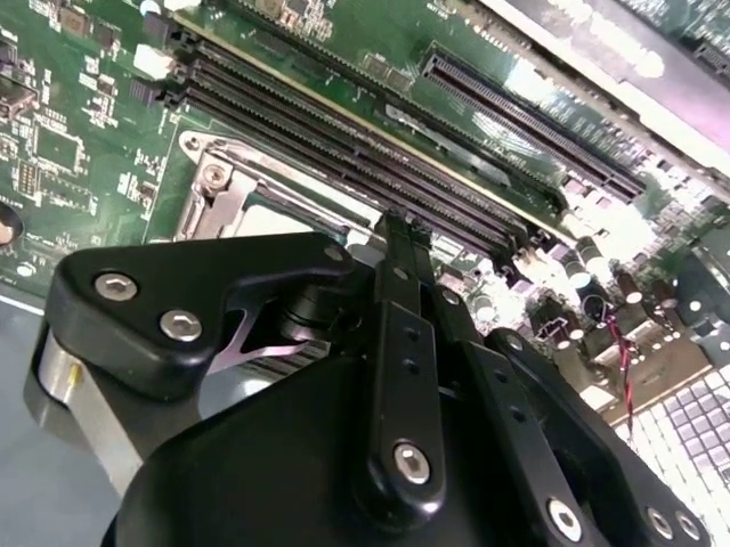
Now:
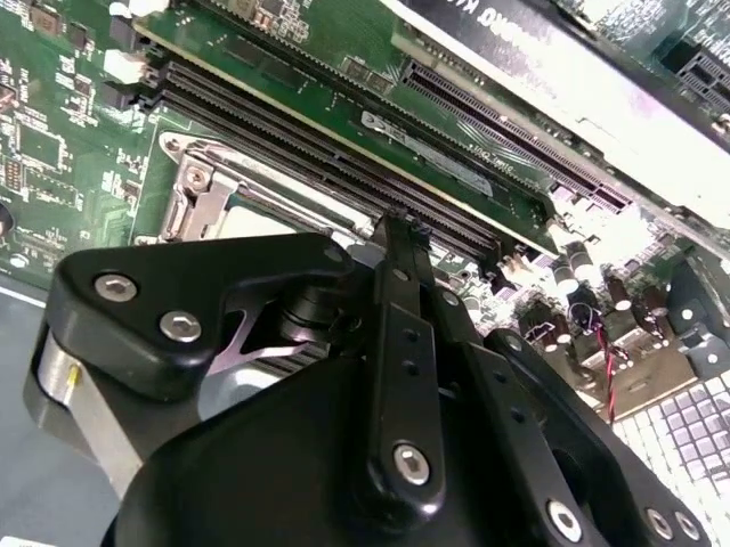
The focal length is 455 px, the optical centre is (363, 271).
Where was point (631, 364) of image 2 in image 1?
[642, 358]
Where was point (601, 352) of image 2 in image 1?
[614, 346]
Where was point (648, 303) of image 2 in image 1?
[657, 296]
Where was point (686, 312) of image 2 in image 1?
[694, 304]
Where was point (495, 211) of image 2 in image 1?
[515, 200]
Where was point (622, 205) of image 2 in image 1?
[632, 195]
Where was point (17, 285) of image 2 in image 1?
[22, 295]
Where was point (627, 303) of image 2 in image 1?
[639, 295]
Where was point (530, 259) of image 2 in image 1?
[546, 250]
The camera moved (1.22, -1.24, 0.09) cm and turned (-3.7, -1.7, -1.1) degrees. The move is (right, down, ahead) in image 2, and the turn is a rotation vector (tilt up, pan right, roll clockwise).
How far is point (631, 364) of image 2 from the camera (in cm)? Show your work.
In image 1: (642, 358)
Lens distortion: small
Corrected for the turn = (642, 358) rotated by (3.7, 1.7, 1.1) degrees = (656, 335)
Disparity in y = 335 − 364 = -29 px
Pixels from centre = 335 − 271 = 64 px
Depth = (focal length × move down − pixels from centre × move ahead) ÷ disparity = (455 × (-1.24) − 64 × 0.09) ÷ (-29) = (-564.2 − 5.76) ÷ (-29) = -569.96 ÷ (-29) = 19.7 cm
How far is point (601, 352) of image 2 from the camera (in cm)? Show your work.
In image 1: (614, 346)
Lens distortion: small
Corrected for the turn = (614, 346) rotated by (3.7, 1.7, 1.1) degrees = (628, 322)
Disparity in y = 322 − 352 = -30 px
Pixels from centre = 322 − 271 = 51 px
Depth = (focal length × move down − pixels from centre × move ahead) ÷ disparity = (455 × (-1.24) − 51 × 0.09) ÷ (-30) = (-564.2 − 4.59) ÷ (-30) = -568.79 ÷ (-30) = 19.0 cm
